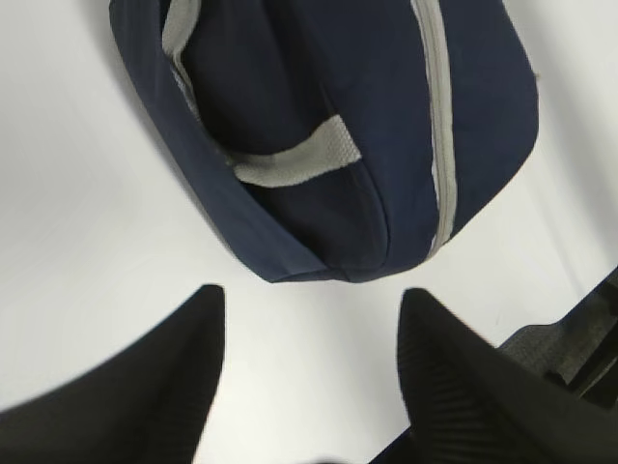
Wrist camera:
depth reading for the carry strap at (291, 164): 24.5 centimetres
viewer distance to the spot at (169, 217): 36.8 centimetres
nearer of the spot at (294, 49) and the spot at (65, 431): the spot at (65, 431)
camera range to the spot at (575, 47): 57.8 centimetres
